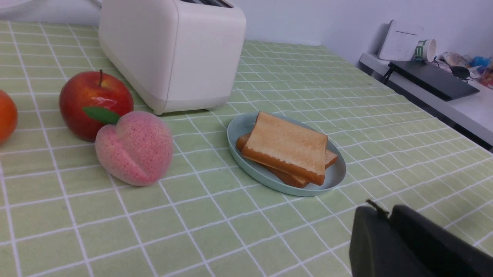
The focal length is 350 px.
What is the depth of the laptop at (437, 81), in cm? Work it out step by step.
True span ~ 24.5 cm
Endpoints: (400, 61), (464, 96)
Span in the image = sqrt((464 - 400)**2 + (96 - 61)**2) = 73 px
Distance = focal length * true span / span in the image = 350 * 24.5 / 73 = 117.5 cm
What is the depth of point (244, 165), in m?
0.453
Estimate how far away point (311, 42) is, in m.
1.088
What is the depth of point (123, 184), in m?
0.381
